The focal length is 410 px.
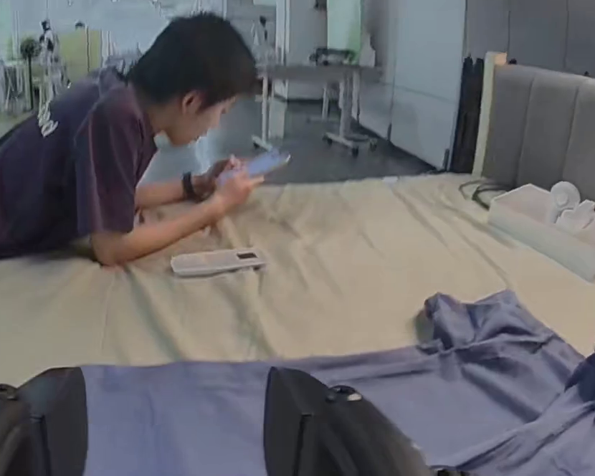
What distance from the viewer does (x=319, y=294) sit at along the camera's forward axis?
605 millimetres

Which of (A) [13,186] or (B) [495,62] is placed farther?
(B) [495,62]

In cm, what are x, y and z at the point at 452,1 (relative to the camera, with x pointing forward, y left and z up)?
(249.5, -120.6, 160.0)

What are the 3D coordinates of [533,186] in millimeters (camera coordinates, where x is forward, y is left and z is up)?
(947, -611, 111)

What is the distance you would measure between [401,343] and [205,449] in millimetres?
283

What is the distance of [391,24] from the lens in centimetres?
342.2

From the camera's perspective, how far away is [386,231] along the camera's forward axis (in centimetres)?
83.1

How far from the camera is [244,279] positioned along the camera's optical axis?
0.62 meters

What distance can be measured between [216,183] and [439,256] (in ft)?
1.54

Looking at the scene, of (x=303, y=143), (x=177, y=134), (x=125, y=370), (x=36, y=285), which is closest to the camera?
(x=125, y=370)

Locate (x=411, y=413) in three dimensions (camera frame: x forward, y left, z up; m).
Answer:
(0.409, -0.129, -0.185)

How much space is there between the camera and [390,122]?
3.76m

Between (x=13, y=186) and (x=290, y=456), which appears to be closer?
(x=290, y=456)

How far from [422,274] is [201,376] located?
0.42 meters

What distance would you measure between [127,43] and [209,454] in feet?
22.68

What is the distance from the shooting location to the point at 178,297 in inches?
21.81

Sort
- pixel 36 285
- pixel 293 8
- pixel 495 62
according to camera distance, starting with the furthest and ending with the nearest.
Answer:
pixel 293 8, pixel 495 62, pixel 36 285

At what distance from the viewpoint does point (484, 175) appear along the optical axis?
123.9 cm

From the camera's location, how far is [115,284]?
0.56 metres

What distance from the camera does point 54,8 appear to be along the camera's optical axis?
17.159 feet

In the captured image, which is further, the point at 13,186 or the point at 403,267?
the point at 403,267

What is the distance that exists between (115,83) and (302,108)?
4856mm

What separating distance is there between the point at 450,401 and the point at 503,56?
110.7 cm
